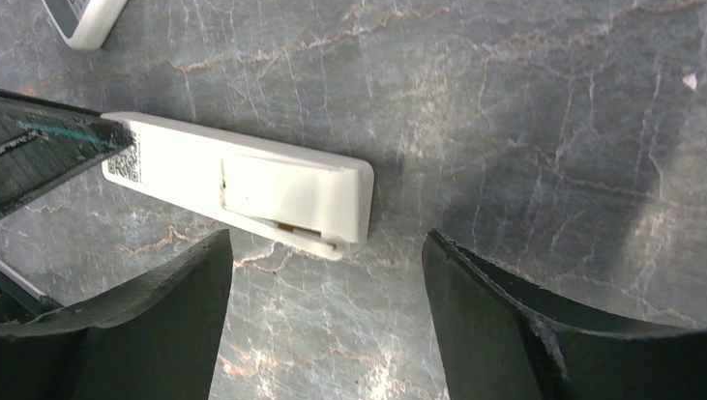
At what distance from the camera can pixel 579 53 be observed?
0.12m

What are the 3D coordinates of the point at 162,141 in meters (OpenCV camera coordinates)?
(-0.087, -0.027, 0.184)

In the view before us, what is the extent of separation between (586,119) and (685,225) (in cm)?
3.9

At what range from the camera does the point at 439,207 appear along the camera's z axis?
0.495ft

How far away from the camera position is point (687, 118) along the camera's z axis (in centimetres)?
11.3

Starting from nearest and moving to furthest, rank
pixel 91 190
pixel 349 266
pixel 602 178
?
1. pixel 602 178
2. pixel 349 266
3. pixel 91 190

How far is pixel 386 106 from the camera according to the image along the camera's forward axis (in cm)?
15.2

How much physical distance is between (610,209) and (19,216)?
40.1 centimetres

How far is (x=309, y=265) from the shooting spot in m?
0.19

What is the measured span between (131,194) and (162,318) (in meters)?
0.18

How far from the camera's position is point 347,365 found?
18.8cm

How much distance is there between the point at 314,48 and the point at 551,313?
0.12m

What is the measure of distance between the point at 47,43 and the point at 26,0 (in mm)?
33

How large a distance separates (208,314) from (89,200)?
0.20m

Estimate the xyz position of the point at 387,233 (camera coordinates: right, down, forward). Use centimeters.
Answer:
(1.3, 1.3, 16.4)

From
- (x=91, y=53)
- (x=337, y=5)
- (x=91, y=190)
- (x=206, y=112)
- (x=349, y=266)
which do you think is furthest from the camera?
(x=91, y=190)

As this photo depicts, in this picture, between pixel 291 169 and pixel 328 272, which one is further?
pixel 328 272

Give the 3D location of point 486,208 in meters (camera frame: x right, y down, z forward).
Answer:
(0.045, 0.003, 0.143)

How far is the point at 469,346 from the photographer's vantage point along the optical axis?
103 mm

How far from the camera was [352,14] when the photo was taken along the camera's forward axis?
15.0 cm

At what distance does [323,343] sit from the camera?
0.19 metres

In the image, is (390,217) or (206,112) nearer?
(390,217)

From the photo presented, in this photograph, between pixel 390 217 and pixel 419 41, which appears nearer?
pixel 419 41
